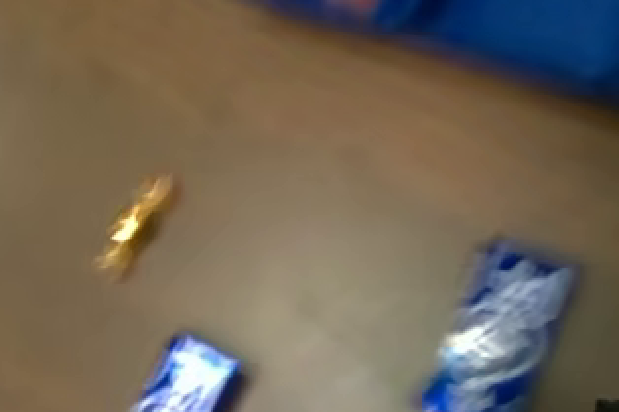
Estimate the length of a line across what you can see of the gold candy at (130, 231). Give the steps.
Actual span ≈ 6.1 cm
Edges: (105, 273), (166, 176)
Span in the image = √((166 − 105)² + (273 − 176)²) = 115 px
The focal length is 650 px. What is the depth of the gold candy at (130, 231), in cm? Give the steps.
Depth = focal length × actual span / span in the image = 650 × 6.1 / 115 = 34.5 cm
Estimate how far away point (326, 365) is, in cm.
29.9
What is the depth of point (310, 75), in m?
0.347
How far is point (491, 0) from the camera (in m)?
0.328
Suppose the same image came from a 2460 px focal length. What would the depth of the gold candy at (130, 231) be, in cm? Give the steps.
Depth = focal length × actual span / span in the image = 2460 × 6.1 / 115 = 130.5 cm
